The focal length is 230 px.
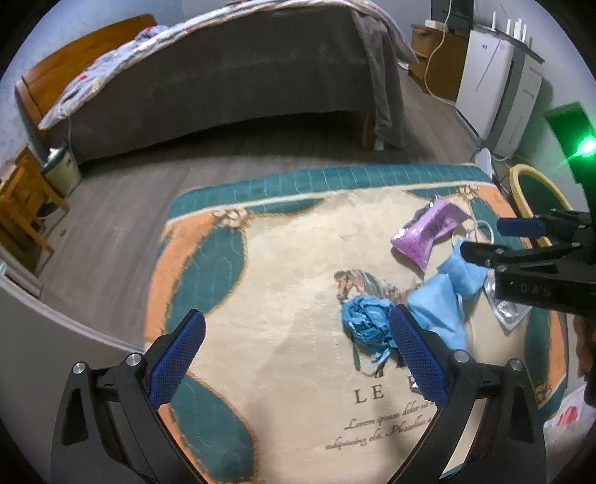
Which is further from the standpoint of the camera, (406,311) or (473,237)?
(473,237)

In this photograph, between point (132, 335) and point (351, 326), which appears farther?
point (132, 335)

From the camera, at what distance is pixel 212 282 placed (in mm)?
226

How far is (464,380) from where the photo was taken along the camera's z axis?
0.163ft

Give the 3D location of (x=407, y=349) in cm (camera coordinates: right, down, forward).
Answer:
(4.9, 4.6, 8.7)

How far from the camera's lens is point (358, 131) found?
0.772 meters

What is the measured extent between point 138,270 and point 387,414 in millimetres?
643

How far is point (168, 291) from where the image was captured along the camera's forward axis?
21.9 cm

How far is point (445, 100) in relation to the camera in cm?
104.7

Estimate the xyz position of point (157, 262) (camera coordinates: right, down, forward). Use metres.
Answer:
(-0.169, 0.020, 0.239)

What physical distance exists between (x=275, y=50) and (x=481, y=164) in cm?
78.7

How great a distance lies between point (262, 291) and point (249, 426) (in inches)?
5.13

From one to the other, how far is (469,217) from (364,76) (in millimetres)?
500

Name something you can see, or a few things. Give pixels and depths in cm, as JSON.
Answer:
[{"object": "blue wad", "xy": [367, 322], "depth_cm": 17.4}, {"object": "bed", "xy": [209, 82], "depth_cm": 55.1}]

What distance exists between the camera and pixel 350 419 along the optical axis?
0.485 feet

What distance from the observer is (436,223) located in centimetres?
22.7

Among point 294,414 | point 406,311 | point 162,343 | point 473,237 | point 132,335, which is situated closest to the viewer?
point 162,343

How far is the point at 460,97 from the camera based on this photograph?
80.2cm
